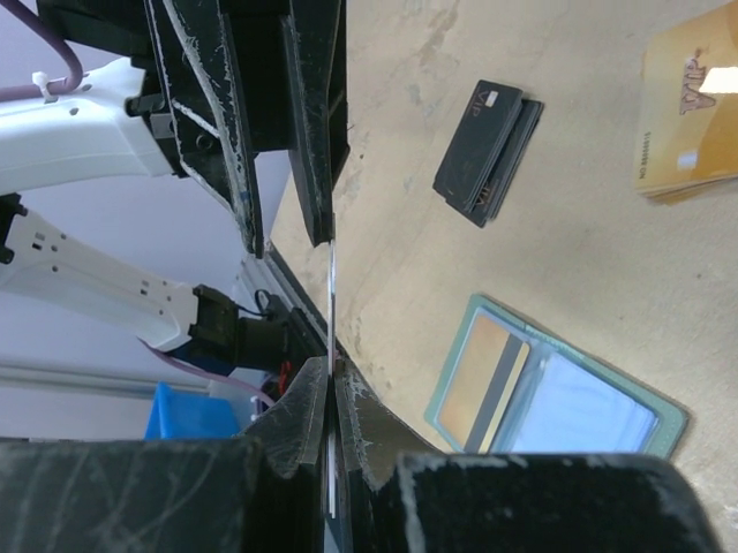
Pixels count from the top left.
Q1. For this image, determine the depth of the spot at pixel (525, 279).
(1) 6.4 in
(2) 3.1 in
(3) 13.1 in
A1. (3) 13.1 in

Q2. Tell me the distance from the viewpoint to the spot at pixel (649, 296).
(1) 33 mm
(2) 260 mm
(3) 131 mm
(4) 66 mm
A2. (2) 260 mm

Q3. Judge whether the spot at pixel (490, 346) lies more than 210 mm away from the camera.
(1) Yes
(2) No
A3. (1) Yes

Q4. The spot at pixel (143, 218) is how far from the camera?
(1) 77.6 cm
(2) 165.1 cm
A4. (1) 77.6 cm

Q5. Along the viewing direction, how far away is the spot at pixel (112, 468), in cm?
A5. 3.1 cm

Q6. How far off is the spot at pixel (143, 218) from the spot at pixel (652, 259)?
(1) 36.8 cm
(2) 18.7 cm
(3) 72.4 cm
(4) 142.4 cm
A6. (3) 72.4 cm

